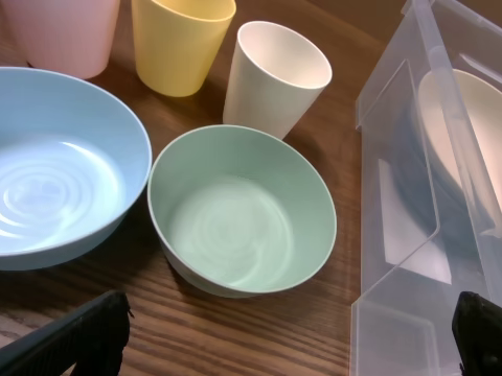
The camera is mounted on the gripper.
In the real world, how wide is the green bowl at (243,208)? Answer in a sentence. I'd say 11.4 cm.
